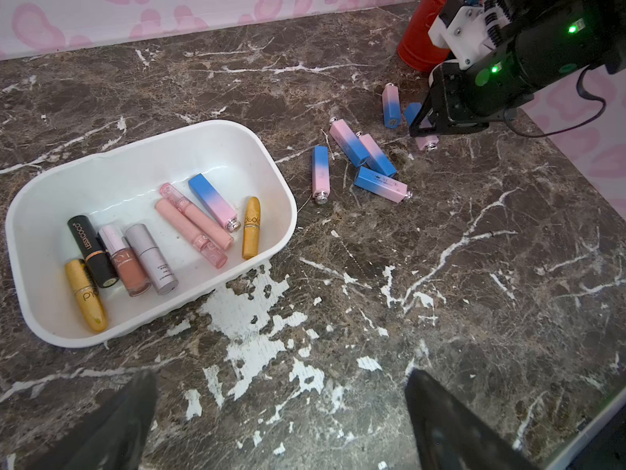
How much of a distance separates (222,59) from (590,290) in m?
0.634

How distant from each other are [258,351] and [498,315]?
30.3cm

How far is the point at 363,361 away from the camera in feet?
0.970

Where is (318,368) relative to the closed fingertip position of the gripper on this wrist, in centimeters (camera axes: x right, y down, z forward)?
(1.5, 8.2, 18.6)

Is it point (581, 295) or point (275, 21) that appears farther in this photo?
point (275, 21)

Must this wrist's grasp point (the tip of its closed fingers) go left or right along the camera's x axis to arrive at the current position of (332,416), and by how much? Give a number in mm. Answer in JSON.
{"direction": "right", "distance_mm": 29}

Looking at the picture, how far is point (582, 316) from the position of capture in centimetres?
39.2

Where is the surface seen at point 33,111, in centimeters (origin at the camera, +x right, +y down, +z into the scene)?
(-37.1, -15.4, 30.6)

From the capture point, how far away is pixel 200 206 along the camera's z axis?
1.023 feet

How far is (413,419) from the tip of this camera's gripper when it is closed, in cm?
5.0

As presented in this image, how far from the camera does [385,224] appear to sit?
14.65 inches

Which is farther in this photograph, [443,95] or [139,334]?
[443,95]

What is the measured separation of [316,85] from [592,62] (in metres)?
0.319

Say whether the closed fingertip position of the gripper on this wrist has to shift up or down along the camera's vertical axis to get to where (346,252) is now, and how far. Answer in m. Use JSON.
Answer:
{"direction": "up", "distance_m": 0.030}

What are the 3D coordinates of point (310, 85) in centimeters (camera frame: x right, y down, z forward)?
(-0.7, -23.6, 44.4)

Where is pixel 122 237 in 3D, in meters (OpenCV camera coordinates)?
(-0.204, 0.003, 0.260)

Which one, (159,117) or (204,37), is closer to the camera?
(159,117)

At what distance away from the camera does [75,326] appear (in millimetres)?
215

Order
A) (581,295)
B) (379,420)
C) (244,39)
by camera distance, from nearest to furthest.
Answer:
(379,420) < (581,295) < (244,39)

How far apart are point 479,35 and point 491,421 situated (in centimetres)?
40.1

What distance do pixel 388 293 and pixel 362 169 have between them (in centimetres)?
15.9

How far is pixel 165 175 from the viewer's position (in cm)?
30.1

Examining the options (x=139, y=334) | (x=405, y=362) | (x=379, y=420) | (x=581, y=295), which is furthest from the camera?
(x=581, y=295)

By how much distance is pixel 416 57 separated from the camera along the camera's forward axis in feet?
1.679

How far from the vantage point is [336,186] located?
14.85 inches

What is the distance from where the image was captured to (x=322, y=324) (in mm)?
299

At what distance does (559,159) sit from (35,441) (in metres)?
0.791
